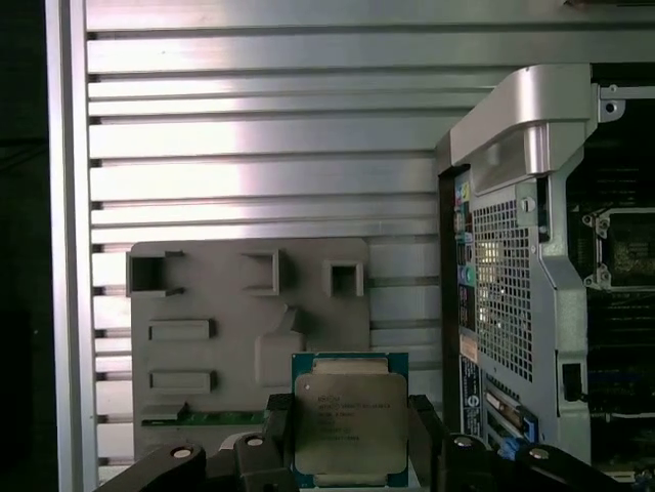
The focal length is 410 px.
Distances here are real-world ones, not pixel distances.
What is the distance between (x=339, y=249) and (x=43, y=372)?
4.057 feet

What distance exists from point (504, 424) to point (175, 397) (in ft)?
0.92

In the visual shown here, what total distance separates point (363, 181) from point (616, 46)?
27.6cm

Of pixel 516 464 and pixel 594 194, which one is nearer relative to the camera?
pixel 516 464

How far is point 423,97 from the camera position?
38.2cm

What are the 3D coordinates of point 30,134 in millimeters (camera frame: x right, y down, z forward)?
(-887, -346, 1205)

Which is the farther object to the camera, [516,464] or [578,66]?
[578,66]

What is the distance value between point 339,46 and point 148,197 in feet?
0.75

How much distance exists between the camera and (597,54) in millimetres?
385

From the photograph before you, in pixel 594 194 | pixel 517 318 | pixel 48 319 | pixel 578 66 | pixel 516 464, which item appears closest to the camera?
pixel 516 464

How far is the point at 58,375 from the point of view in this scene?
1.233 feet

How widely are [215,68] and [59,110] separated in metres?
0.15

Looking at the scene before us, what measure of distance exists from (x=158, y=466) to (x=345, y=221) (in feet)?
0.99

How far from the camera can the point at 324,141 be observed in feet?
1.25

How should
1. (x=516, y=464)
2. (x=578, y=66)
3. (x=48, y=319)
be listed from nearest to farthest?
(x=516, y=464)
(x=578, y=66)
(x=48, y=319)

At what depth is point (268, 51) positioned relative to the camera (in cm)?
38.0

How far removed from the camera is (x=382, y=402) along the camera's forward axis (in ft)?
0.49

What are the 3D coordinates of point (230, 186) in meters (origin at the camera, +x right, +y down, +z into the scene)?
(-0.088, -0.060, 0.379)

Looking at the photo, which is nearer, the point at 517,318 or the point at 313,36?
the point at 517,318

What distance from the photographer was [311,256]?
37.4 centimetres

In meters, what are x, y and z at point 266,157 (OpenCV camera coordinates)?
(-0.055, -0.087, 0.381)

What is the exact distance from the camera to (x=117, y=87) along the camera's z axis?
37.8 cm

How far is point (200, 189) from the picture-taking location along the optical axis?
14.91 inches
